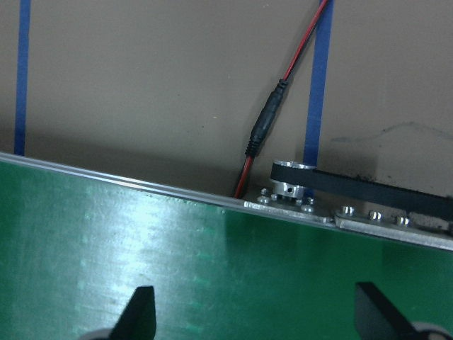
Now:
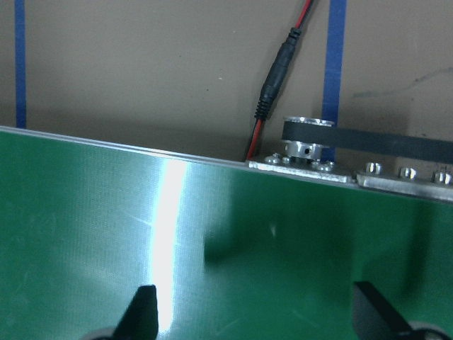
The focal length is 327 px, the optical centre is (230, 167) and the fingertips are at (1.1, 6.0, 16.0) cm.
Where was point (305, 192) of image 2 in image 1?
[291, 230]
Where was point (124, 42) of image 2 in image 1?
[126, 77]
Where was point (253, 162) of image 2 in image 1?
[248, 202]
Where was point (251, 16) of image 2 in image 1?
[245, 65]
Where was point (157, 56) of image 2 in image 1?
[157, 93]
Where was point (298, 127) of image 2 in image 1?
[285, 170]
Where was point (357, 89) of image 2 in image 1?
[334, 135]
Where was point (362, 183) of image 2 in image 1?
[339, 225]
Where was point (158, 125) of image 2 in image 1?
[156, 156]
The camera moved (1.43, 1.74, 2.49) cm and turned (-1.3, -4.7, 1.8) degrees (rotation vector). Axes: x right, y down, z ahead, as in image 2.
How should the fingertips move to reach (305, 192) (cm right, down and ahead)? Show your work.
In image 1: (291, 230)
Lens distortion: small
With the camera's turn undone = (291, 230) rotated by (1.3, 4.7, -1.8) degrees = (321, 221)
Disparity in y = 221 − 192 = 29 px
Pixels from centre = 221 − 167 = 54 px
Depth = (focal length × move down − pixels from centre × move ahead) ÷ disparity = (327 × 1.74 − 54 × 2.49) ÷ 29 = (568.98 − 134.46) ÷ 29 = 434.52 ÷ 29 = 15.0 cm
Right of the camera = (x − centre x) × depth ÷ focal length = (305 − 230) × 15.0 ÷ 327 = 3.4 cm
Down from the camera = (y − centre y) × depth ÷ focal length = (192 − 167) × 15.0 ÷ 327 = 1.1 cm
Offset = (right, down, depth) − fingertips = (3.4, 1.1, 15.0) − (1.1, 6.0, 16.0) = (2.3, -4.9, -1.0) cm
Between the fingers? no
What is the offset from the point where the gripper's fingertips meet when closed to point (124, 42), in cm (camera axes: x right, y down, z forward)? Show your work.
In image 1: (126, 77)
Lens distortion: small
With the camera's turn undone = (126, 77) rotated by (1.3, 4.7, -1.8) degrees = (151, 74)
Disparity in y = 74 − 42 = 32 px
Pixels from centre = 74 − 167 = -93 px
Depth = (focal length × move down − pixels from centre × move ahead) ÷ disparity = (327 × 1.74 − (-93) × 2.49) ÷ 32 = (568.98 − (-231.57)) ÷ 32 = 800.55 ÷ 32 = 25.0 cm
Right of the camera = (x − centre x) × depth ÷ focal length = (124 − 230) × 25.0 ÷ 327 = -8.1 cm
Down from the camera = (y − centre y) × depth ÷ focal length = (42 − 167) × 25.0 ÷ 327 = -9.6 cm
Offset = (right, down, depth) − fingertips = (-8.1, -9.6, 25.0) − (1.1, 6.0, 16.0) = (-9.2, -15.6, 9.0) cm
Between the fingers? no
